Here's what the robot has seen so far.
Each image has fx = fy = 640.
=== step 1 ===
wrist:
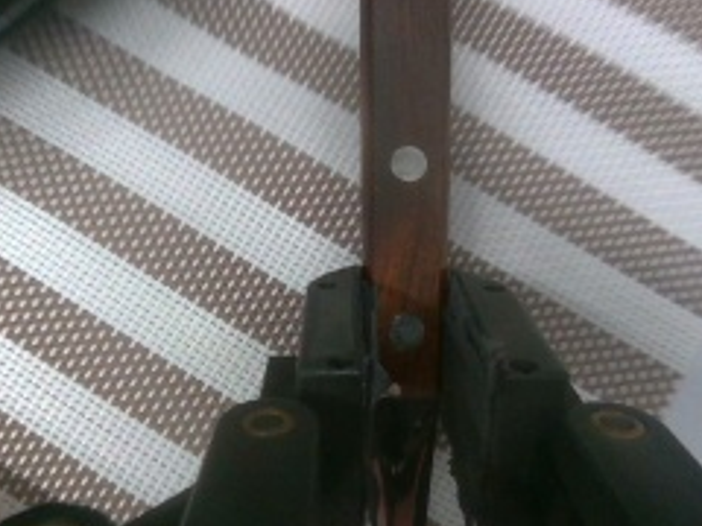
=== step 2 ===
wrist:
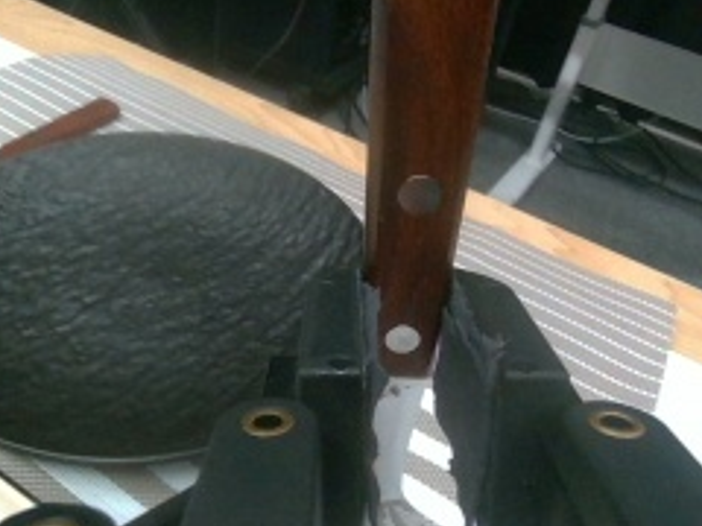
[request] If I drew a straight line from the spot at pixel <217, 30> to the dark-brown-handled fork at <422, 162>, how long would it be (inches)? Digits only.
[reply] 62.9
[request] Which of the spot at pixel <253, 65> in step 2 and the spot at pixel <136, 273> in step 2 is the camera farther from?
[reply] spot at pixel <253, 65> in step 2
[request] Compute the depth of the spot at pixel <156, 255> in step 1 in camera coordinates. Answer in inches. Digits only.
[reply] 4.6
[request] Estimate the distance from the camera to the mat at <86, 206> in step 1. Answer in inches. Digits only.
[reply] 4.6
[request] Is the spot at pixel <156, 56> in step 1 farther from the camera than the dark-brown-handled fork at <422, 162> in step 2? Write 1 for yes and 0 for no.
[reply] 1
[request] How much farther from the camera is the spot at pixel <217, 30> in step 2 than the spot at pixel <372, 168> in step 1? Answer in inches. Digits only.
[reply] 57.2
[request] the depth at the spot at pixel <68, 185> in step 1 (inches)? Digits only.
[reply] 4.6
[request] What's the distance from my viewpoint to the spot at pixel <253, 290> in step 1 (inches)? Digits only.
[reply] 4.6
